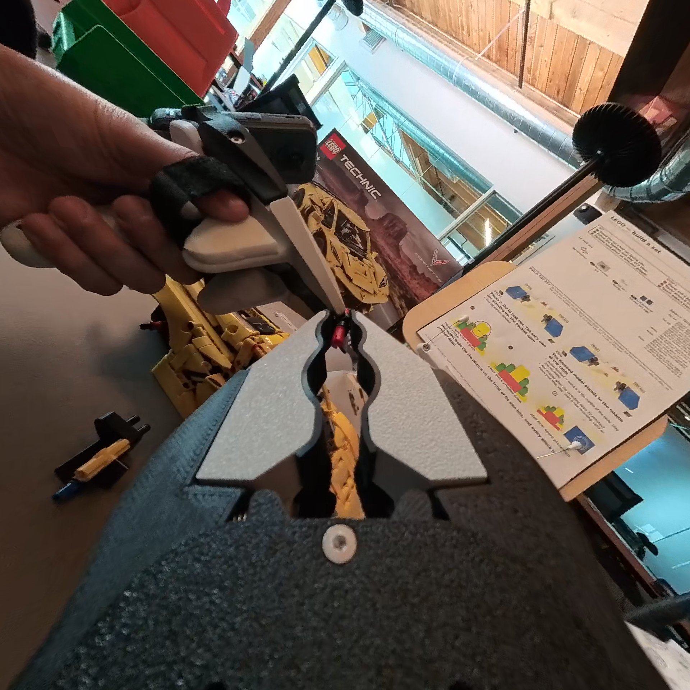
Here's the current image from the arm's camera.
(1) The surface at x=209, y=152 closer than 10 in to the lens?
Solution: yes
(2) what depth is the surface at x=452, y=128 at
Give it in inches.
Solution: 155.1 in
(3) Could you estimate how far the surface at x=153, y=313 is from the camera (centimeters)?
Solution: 23.7 cm
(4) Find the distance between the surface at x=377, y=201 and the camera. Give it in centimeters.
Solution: 54.4 cm
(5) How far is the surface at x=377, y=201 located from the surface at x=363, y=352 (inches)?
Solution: 20.5 in
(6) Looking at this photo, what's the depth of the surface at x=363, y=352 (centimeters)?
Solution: 10.3 cm
